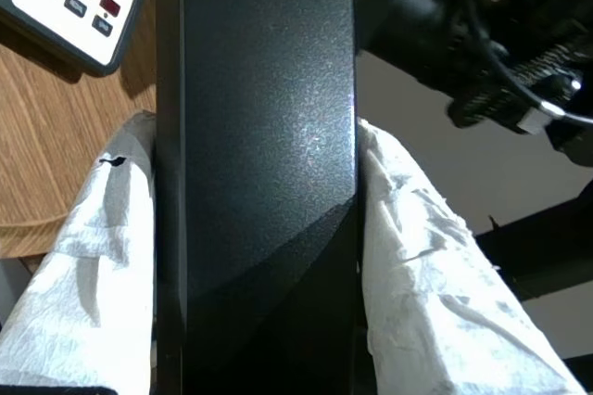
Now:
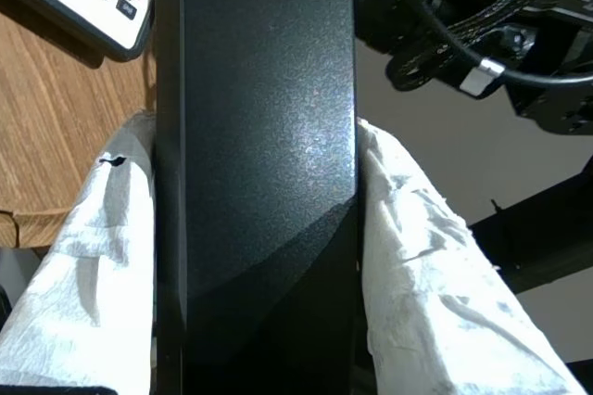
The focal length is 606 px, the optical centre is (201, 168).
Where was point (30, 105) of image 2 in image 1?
[8, 119]
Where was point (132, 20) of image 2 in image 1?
[108, 37]
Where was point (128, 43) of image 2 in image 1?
[104, 59]
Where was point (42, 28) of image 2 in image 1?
[20, 45]
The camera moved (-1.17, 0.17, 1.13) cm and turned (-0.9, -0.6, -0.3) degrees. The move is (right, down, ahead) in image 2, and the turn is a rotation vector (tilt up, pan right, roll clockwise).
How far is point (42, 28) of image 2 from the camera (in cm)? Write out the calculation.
In image 1: (20, 45)
Lens distortion: small
Corrected for the turn = (20, 45) rotated by (0.9, 0.6, 0.3) degrees = (27, 35)
Shift in x = 27 - 42 = -15 px
Pixels from centre = 27 - 201 = -174 px
Depth = (focal length × move right - pixels from centre × move ahead) / shift = (606 × (-1.17) - (-174) × 1.13) / (-15) = (-709.02 - (-196.62)) / (-15) = -512.4 / (-15) = 34.2 cm
